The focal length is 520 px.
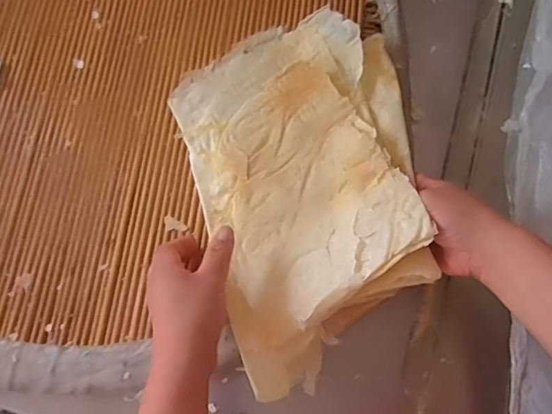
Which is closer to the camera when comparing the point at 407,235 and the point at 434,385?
the point at 407,235

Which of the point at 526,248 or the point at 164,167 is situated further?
the point at 164,167

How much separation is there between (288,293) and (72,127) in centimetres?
31.4

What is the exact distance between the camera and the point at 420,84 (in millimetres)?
614

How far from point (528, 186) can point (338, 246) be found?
25.3cm

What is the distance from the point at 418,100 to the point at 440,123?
3.8 centimetres

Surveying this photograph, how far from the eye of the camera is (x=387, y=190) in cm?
48.0

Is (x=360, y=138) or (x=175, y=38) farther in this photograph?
(x=175, y=38)

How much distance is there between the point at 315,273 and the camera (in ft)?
1.549

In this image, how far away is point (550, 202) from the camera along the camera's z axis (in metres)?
0.559

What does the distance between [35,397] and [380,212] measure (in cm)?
37.8

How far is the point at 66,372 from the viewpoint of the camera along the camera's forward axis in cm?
51.6

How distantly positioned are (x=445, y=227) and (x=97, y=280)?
35.2cm

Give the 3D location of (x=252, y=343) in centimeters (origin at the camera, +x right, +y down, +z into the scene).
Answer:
(-2.1, 12.4, 47.6)

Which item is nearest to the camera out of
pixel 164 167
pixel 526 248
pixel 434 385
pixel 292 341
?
pixel 526 248

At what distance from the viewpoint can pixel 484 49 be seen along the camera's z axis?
0.631 m

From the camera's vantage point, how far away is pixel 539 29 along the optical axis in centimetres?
62.3

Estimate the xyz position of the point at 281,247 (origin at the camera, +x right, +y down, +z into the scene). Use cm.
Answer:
(0.6, 3.9, 50.3)

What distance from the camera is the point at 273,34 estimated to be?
0.615m

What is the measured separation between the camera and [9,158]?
585 mm

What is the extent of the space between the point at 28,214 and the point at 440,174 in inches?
17.83

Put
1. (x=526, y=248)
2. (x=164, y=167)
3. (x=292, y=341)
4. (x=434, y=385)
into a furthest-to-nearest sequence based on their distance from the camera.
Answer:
(x=164, y=167), (x=434, y=385), (x=292, y=341), (x=526, y=248)

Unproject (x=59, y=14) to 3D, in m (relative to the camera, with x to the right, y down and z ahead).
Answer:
(-0.257, -0.229, 0.628)
